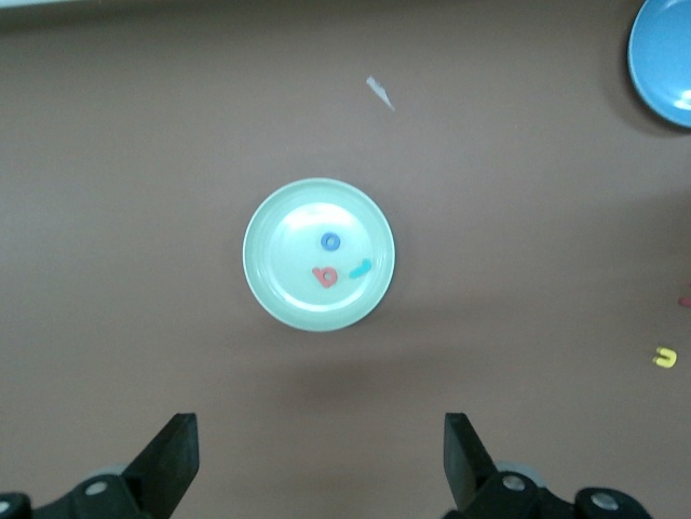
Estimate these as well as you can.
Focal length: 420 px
width of the green plate in scene (metres) ... 0.196
the green plate range from camera (metres) ... 0.560
